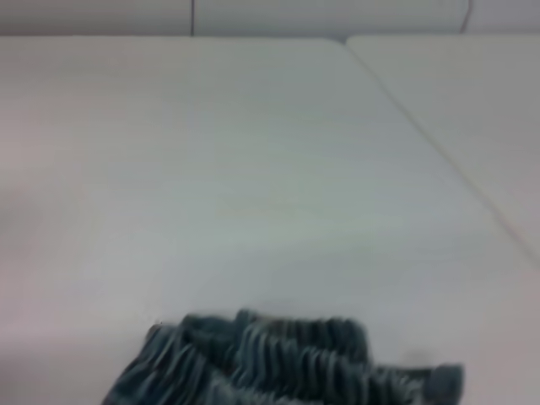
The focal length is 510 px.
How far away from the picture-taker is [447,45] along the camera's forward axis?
2.344 feet

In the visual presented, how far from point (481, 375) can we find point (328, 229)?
0.145 meters

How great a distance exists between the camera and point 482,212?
0.443 meters

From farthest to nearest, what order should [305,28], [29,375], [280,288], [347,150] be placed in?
[305,28] → [347,150] → [280,288] → [29,375]

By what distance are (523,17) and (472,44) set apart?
0.100m

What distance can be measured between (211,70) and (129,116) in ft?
0.428

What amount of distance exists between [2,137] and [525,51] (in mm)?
674

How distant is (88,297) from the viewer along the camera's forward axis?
0.322 m

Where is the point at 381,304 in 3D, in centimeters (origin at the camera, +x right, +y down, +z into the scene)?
(7.3, 6.9, 35.0)

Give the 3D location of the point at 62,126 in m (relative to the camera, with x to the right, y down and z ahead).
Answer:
(-0.189, -0.068, 0.456)

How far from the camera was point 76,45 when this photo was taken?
57.5cm

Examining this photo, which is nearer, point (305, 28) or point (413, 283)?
point (413, 283)

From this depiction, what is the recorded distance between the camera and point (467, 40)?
2.405ft

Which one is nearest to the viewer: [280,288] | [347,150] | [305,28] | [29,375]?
[29,375]

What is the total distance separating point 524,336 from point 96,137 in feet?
1.218

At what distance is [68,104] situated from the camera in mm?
484

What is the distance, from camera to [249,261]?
363 millimetres

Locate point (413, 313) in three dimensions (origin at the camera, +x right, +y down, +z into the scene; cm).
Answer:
(9.3, 7.4, 34.8)

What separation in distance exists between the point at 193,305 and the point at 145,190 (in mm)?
120

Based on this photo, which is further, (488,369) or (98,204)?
(98,204)

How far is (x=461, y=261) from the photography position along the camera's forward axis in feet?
1.289

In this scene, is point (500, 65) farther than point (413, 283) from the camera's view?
Yes

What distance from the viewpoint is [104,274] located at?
337 mm
